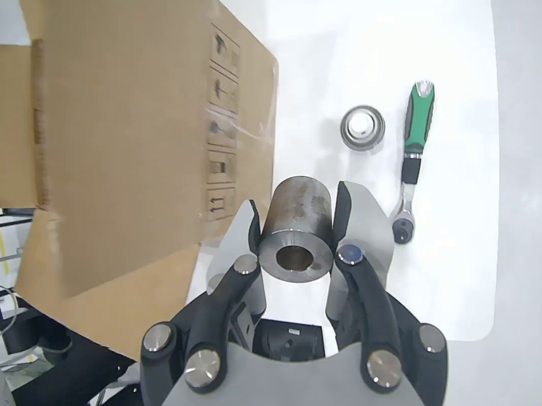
<question>Determine the physical width of the short steel cylinder. Answer in cm. A rough figure will do.</question>
<answer>3 cm</answer>
<question>What's the length of the vector from the counter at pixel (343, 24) to the ratchet at pixel (413, 162) in cm? A rough figure will do.</question>
<answer>21 cm</answer>
<question>Checking: how far is the short steel cylinder from my camera right now in cm? A rough figure will do.</question>
<answer>10 cm</answer>
<question>Could you tell me how far apart the small can at pixel (362, 127) and the short steel cylinder at pixel (298, 232) really are in cm? A rough figure will do.</question>
<answer>16 cm</answer>
